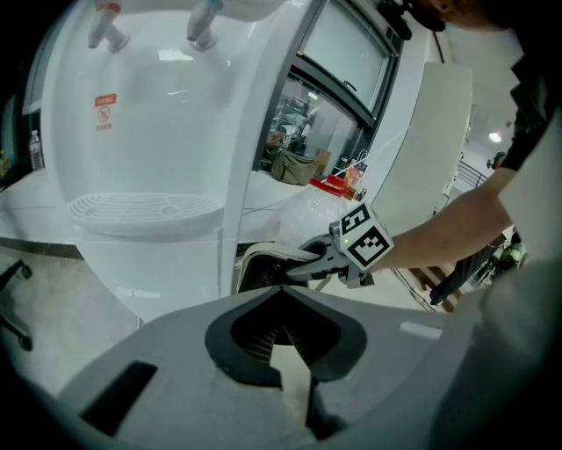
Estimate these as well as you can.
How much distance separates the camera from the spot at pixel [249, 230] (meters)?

Roughly 0.602 meters from the viewpoint.

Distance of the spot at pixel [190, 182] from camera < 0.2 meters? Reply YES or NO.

YES

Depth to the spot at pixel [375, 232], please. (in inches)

Maybe 6.4 inches.

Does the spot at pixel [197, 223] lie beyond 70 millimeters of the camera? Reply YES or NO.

YES

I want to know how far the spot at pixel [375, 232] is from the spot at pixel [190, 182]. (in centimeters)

Best guess: 25.3 centimeters.

